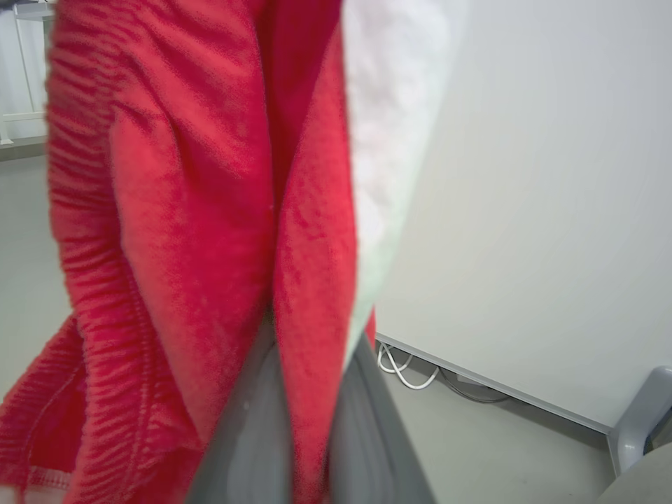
The surface at (499, 67) sits 0.533 m from the camera.
Checking the surface at (418, 372) against the surface at (41, 279), the farther from the camera turns out to be the surface at (41, 279).
The 3D distance between the surface at (529, 399) and the surface at (561, 409) comes to 0.057 m.
From the lens, the surface at (408, 384) is about 0.799 m away.
